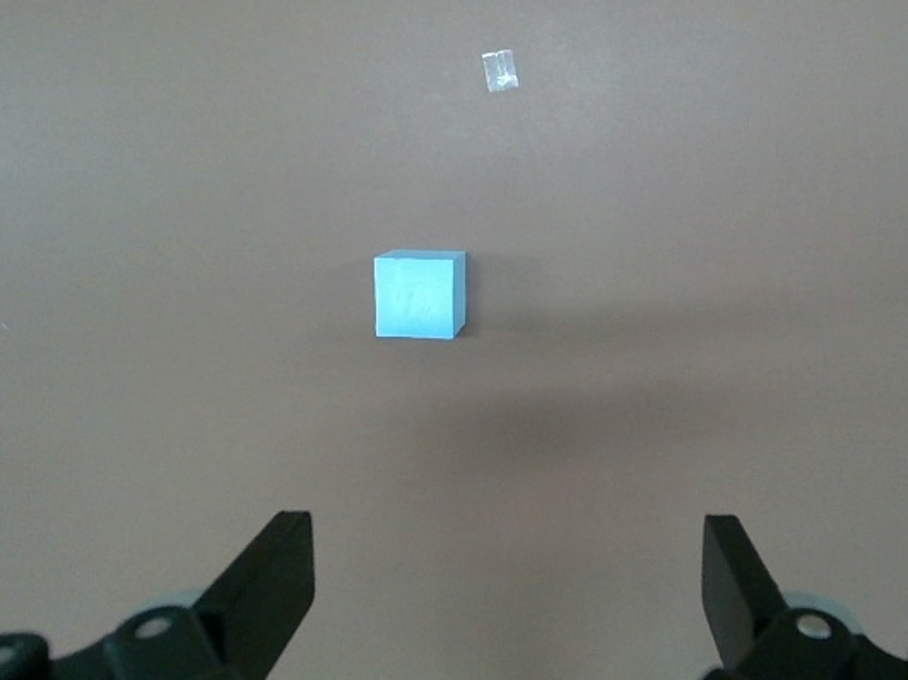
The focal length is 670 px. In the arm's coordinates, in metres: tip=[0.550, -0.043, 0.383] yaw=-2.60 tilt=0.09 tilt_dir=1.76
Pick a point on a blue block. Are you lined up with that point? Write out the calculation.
Blue block: pixel (419, 294)
Where the gripper would land: (554, 272)
Offset right in the picture: about -0.099 m
Offset up in the picture: about -0.006 m
Picture right, in the arm's axes = (cos(yaw), sin(yaw)) = (cos(-2.60), sin(-2.60)) = (-0.857, -0.516)
Picture up, in the arm's axes = (-sin(yaw), cos(yaw)) = (0.516, -0.857)
Move = offset right * picture right + offset up * picture up = -0.099 * (-0.857, -0.516) + (-0.006) * (0.516, -0.857) = (0.082, 0.056) m
New position = tip + move = (0.550, -0.043) + (0.082, 0.056) = (0.632, 0.013) m
Distance to move = sqrt(0.082^2 + 0.056^2) = 0.099 m
Lined up (within 0.02 m)? 0.099 >= 0.02, so no
